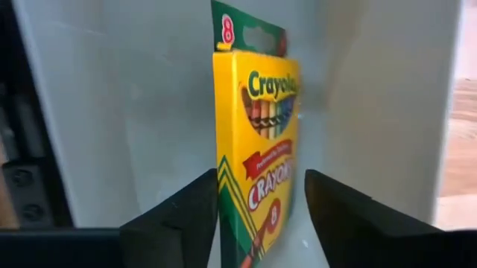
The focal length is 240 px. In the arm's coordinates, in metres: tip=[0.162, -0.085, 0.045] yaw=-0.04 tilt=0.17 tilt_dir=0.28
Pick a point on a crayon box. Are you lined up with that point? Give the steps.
Crayon box: pixel (256, 141)
Going straight down, the gripper lands at: (262, 178)
Gap right in the image ~ -0.005 m
Gap up in the image ~ 0.020 m
Image right, in the arm's axes = (cos(yaw), sin(yaw)) = (cos(-0.04), sin(-0.04)) = (0.999, -0.040)
Image up, in the arm's axes = (-sin(yaw), cos(yaw)) = (0.040, 0.999)
Move = gap right * image right + gap up * image up = -0.005 * (0.999, -0.040) + 0.020 * (0.040, 0.999) = (-0.004, 0.020) m
Goal = tip + move = (0.162, -0.085) + (-0.004, 0.020) = (0.158, -0.065) m
Distance to move = sqrt((-0.004)**2 + 0.020**2) = 0.02040 m
Lined up (within 0.02 m)? 0.02040 >= 0.02, so no
